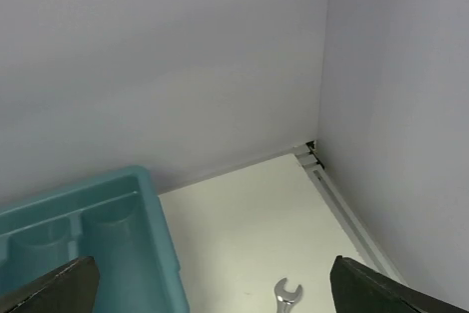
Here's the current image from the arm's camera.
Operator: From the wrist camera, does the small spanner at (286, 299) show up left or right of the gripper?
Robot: right
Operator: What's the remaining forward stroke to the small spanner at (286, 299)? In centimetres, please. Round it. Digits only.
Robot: 19
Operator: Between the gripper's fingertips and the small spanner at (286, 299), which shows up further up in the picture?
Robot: the gripper's fingertips
